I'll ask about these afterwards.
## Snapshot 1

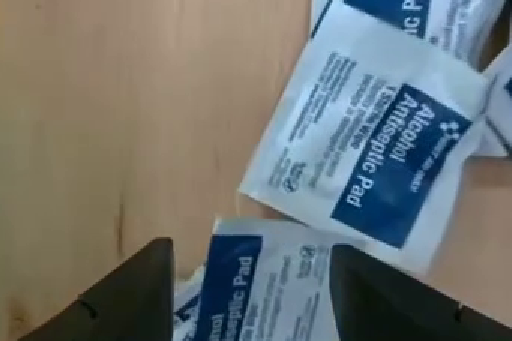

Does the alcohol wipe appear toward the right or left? Right
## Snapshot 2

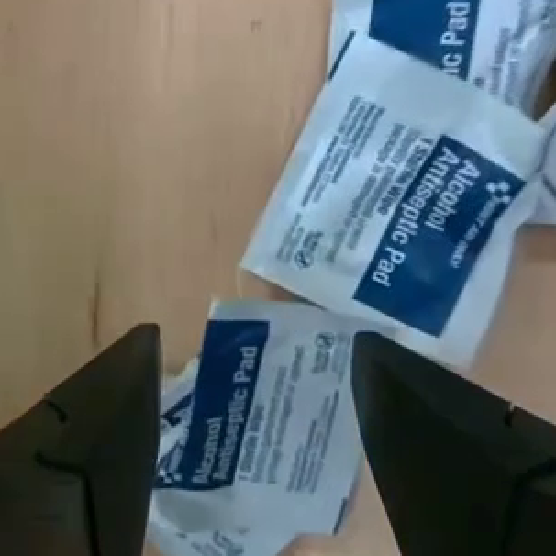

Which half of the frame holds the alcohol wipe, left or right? Right
